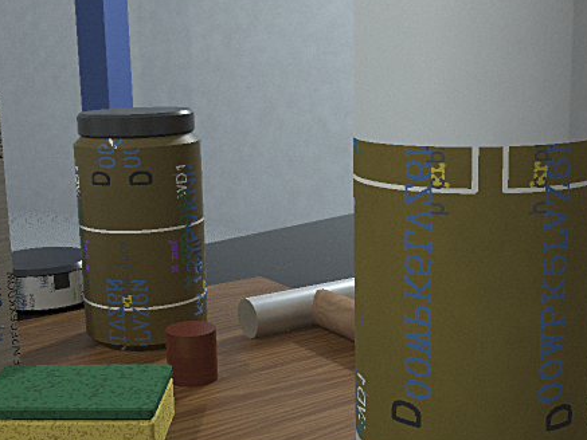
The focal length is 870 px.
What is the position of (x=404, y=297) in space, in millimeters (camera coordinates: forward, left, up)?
(302, -38, -26)

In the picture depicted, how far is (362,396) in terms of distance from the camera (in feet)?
1.087

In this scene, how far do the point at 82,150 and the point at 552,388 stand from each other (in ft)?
1.110

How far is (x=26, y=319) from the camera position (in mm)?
627

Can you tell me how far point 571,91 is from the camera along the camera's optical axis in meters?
0.284

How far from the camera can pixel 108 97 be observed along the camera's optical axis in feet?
9.205

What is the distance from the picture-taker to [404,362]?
30.6cm

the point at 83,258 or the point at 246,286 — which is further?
the point at 246,286

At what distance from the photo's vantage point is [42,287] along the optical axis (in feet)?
2.074

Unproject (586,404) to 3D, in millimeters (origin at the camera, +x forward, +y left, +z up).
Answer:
(317, -104, -66)

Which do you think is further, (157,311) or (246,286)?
(246,286)

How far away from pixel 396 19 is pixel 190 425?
9.74 inches

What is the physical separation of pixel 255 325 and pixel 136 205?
112mm

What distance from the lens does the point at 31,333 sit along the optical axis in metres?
0.596

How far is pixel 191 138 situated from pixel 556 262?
0.308 metres

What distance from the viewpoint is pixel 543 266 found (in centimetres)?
29.1
